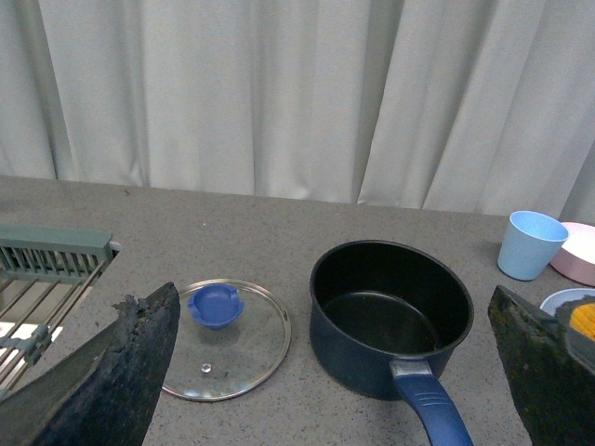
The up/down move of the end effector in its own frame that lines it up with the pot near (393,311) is 262 mm down.
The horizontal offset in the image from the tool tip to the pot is 113 mm to the right.
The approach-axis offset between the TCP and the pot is 278 mm.
